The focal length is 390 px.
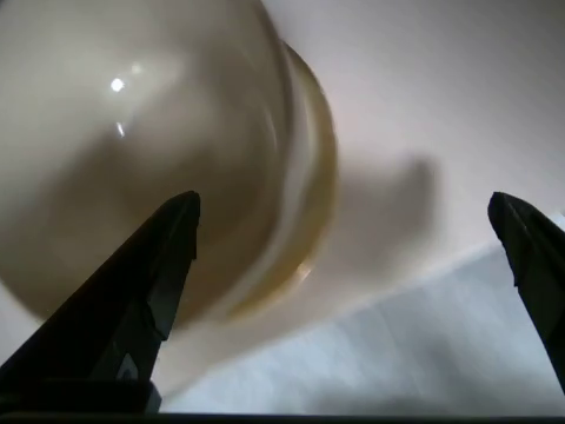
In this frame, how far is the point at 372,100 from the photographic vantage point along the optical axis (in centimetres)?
20.2

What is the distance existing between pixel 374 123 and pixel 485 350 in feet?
1.59

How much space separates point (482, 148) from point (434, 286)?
0.43 m

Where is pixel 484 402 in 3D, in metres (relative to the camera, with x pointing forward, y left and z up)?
(0.543, -0.292, -0.275)

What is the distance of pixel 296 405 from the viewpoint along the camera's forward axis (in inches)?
25.88

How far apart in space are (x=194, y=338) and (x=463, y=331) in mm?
453

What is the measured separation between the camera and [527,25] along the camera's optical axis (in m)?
0.18

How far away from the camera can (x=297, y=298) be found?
0.739 feet

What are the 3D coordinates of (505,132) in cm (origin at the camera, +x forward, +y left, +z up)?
(17.9, -10.7, 3.8)

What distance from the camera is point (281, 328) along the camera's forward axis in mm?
227

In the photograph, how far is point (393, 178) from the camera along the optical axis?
19.9 cm

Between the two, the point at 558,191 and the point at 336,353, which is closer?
the point at 558,191

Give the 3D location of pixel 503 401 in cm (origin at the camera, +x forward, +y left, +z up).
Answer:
(53.0, -31.3, -26.8)

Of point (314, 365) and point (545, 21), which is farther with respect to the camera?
point (314, 365)

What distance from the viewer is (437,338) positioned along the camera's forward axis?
1.859ft

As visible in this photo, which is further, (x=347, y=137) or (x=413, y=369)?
(x=413, y=369)

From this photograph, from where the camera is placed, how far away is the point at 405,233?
0.652ft

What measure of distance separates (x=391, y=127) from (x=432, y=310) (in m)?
0.45

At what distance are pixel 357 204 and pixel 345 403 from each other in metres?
0.52

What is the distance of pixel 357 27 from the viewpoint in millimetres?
203

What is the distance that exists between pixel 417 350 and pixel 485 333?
4.00 inches
